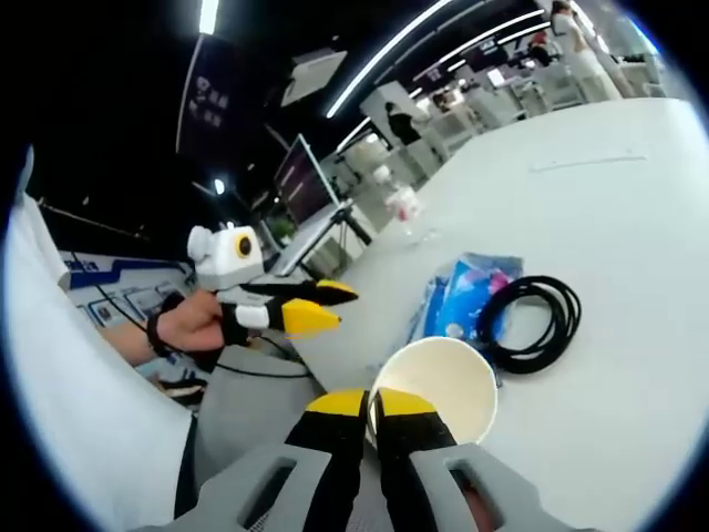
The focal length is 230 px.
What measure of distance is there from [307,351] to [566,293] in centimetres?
46.0

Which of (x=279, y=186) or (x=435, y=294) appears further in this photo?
(x=279, y=186)

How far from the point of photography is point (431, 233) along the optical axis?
1.581 feet

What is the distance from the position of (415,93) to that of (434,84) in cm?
64.9

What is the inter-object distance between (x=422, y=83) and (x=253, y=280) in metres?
3.738

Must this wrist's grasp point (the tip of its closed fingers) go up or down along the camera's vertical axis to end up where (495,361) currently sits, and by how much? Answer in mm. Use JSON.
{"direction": "down", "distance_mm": 20}

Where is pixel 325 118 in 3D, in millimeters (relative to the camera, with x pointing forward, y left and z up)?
(3750, 775, 3083)

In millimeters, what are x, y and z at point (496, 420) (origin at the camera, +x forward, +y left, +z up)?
(147, -111, -121)

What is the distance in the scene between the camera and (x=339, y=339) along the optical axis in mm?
420

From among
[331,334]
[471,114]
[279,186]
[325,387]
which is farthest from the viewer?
[471,114]

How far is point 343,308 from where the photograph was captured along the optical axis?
0.501 meters

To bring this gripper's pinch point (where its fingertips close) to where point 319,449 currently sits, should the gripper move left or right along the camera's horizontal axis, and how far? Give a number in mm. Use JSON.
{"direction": "left", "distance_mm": 25}

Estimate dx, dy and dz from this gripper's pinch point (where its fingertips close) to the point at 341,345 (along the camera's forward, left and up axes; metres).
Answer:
(0.274, 0.053, -0.066)

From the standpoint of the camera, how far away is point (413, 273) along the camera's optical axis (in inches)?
16.47

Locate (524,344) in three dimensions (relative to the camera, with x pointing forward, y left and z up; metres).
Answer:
(0.181, -0.153, -0.065)

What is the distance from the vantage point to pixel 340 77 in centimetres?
288.2

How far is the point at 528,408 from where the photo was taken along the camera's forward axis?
134mm

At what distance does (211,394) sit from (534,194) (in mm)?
614

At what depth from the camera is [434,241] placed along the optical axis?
455 millimetres

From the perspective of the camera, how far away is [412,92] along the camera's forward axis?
299.4 centimetres

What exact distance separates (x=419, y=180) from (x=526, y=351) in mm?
3969

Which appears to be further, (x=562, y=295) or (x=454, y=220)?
(x=454, y=220)

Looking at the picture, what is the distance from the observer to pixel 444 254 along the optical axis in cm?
39.4

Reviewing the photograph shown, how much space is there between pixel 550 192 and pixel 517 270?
0.212 meters

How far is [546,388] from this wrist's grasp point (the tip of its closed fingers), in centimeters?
14.4

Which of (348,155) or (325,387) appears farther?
(348,155)

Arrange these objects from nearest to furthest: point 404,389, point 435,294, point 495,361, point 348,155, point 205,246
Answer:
point 404,389 → point 495,361 → point 205,246 → point 435,294 → point 348,155
